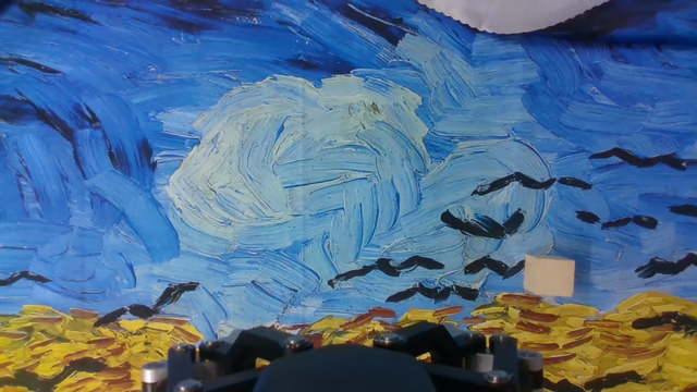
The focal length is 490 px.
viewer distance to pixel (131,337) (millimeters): 421
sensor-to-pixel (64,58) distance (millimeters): 419
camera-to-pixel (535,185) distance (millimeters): 428
